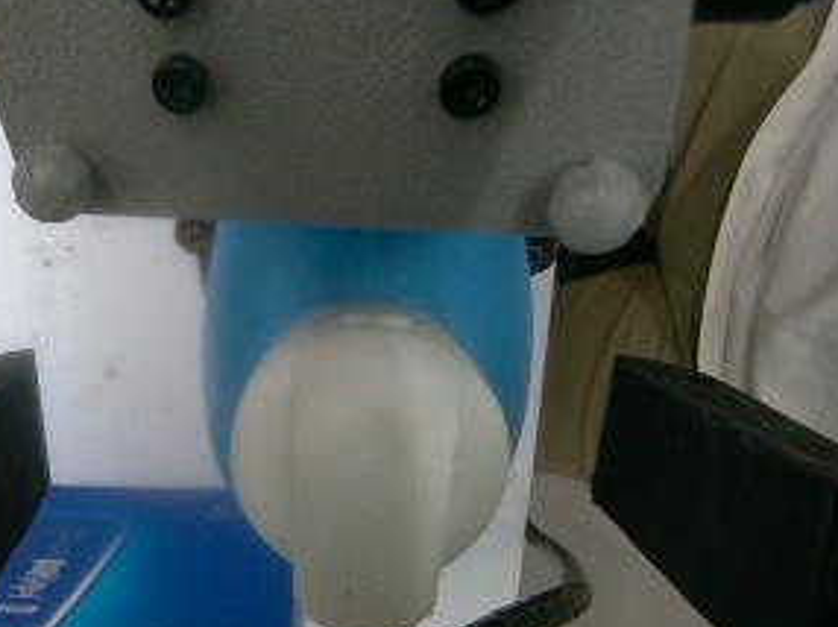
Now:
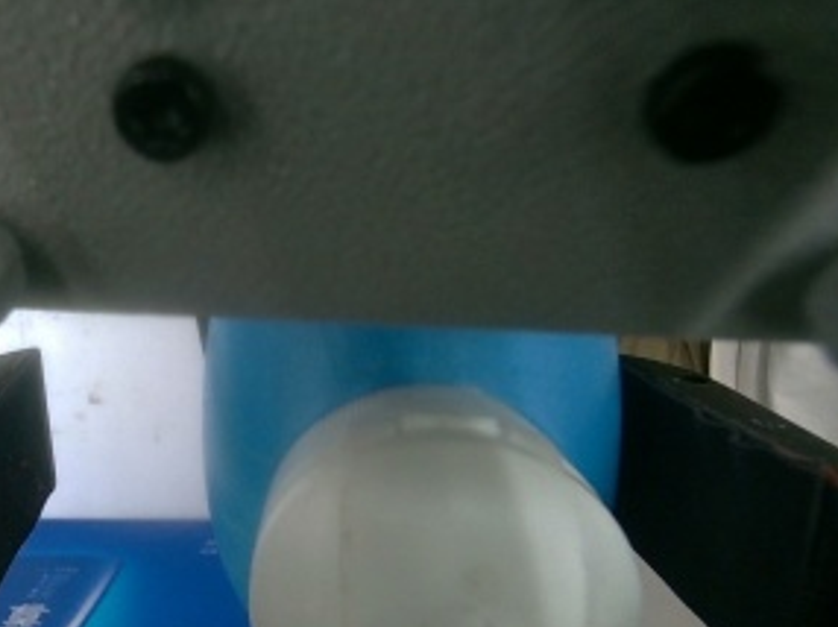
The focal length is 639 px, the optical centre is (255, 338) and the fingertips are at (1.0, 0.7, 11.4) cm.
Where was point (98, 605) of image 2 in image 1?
[113, 559]
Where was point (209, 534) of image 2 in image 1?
[216, 502]
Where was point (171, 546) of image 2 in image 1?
[180, 512]
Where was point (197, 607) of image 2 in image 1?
[205, 564]
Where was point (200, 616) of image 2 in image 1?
[207, 571]
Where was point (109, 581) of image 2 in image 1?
[123, 540]
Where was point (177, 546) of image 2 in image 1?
[185, 512]
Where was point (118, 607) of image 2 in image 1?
[132, 561]
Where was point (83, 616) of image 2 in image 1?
[99, 569]
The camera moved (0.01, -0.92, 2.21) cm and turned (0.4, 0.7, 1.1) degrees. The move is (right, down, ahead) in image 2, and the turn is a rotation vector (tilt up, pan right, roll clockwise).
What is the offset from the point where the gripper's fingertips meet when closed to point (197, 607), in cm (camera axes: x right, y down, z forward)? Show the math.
In image 1: (205, 564)
Lens distortion: small
With the camera's turn undone = (205, 564) rotated by (-0.4, -0.7, -1.1) degrees = (201, 570)
Disparity in y = 570 − 607 = -37 px
Pixels from centre = 570 − 338 = 232 px
Depth = (focal length × move down − pixels from centre × move ahead) ÷ disparity = (639 × (-0.92) − 232 × 2.21) ÷ (-37) = (-587.88 − 512.72) ÷ (-37) = -1100.6 ÷ (-37) = 29.7 cm
Right of the camera = (x − centre x) × depth ÷ focal length = (197 − 255) × 29.7 ÷ 639 = -2.7 cm
Down from the camera = (y − centre y) × depth ÷ focal length = (607 − 338) × 29.7 ÷ 639 = 12.5 cm
From the fingertips = (right, down, depth) − fingertips = (-2.7, 12.5, 29.7) − (1.0, 0.7, 11.4) = (-3.7, 11.8, 18.3) cm
Between the fingers? no
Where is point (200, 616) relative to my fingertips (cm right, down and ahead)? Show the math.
In image 1: (207, 571)
Lens distortion: small
With the camera's turn undone = (207, 571) rotated by (-0.4, -0.7, -1.1) degrees = (204, 577)
Disparity in y = 577 − 616 = -39 px
Pixels from centre = 577 − 338 = 239 px
Depth = (focal length × move down − pixels from centre × move ahead) ÷ disparity = (639 × (-0.92) − 239 × 2.21) ÷ (-39) = (-587.88 − 528.19) ÷ (-39) = -1116.07 ÷ (-39) = 28.6 cm
Right of the camera = (x − centre x) × depth ÷ focal length = (200 − 255) × 28.6 ÷ 639 = -2.5 cm
Down from the camera = (y − centre y) × depth ÷ focal length = (616 − 338) × 28.6 ÷ 639 = 12.4 cm
From the fingertips = (right, down, depth) − fingertips = (-2.5, 12.4, 28.6) − (1.0, 0.7, 11.4) = (-3.5, 11.7, 17.2) cm
Between the fingers? no
